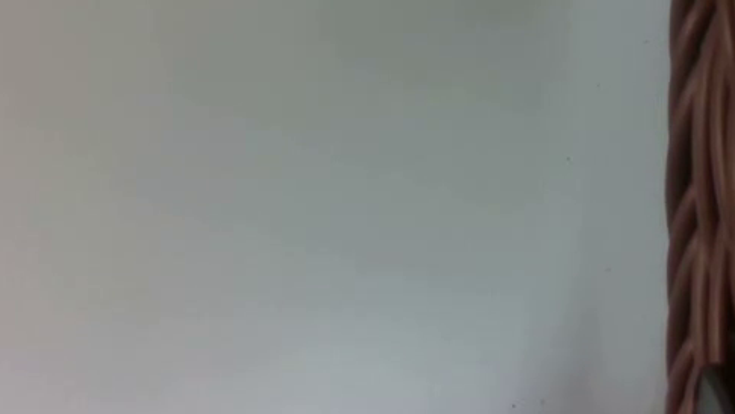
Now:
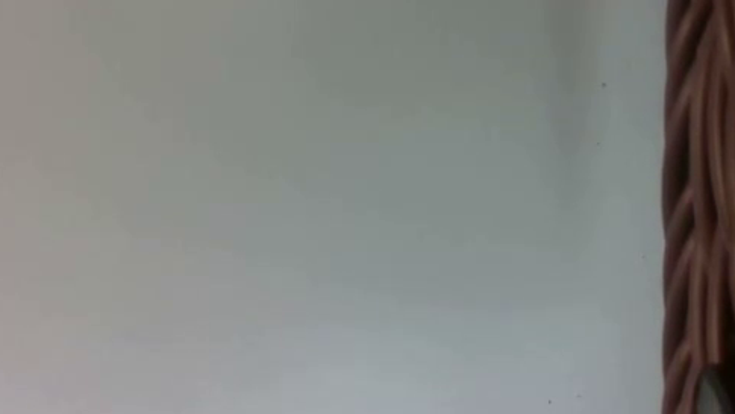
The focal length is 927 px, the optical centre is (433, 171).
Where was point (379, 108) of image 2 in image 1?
[356, 115]
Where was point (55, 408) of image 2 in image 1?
[34, 393]
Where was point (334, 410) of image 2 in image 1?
[304, 405]
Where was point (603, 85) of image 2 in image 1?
[572, 101]
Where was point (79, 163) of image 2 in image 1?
[66, 157]
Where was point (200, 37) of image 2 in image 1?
[186, 41]
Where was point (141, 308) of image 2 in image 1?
[121, 299]
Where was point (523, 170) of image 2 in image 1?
[493, 179]
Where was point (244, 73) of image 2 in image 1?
[227, 77]
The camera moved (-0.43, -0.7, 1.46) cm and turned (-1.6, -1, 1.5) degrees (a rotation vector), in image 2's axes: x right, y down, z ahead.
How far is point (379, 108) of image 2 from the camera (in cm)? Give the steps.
Match in image 1: (356, 115)
Lens distortion: small
With the camera's turn undone = (356, 115) rotated by (1.6, 1, -1.5) degrees = (370, 91)
Disparity in y = 91 - 108 = -17 px
Pixels from centre = 91 - 171 = -80 px
Depth = (focal length · move down - pixels from centre · move ahead) / disparity = (927 · (-0.7) - (-80) · 1.46) / (-17) = (-648.9 - (-116.8)) / (-17) = -532.1 / (-17) = 31.3 cm
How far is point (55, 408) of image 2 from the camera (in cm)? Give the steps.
Match in image 1: (34, 393)
Lens distortion: small
With the camera's turn undone = (34, 393) rotated by (1.6, 1, -1.5) degrees = (61, 374)
Disparity in y = 374 - 408 = -34 px
Pixels from centre = 374 - 171 = 203 px
Depth = (focal length · move down - pixels from centre · move ahead) / disparity = (927 · (-0.7) - 203 · 1.46) / (-34) = (-648.9 - 296.38) / (-34) = -945.28 / (-34) = 27.8 cm
